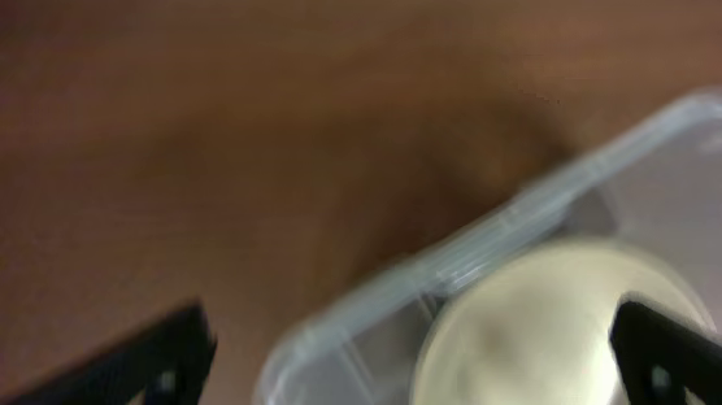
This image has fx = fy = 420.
> The container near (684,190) - right of the hand or not?
yes
> Looking at this photo, what's the depth of the container (cm)? A rough figure will do.
approx. 36 centimeters
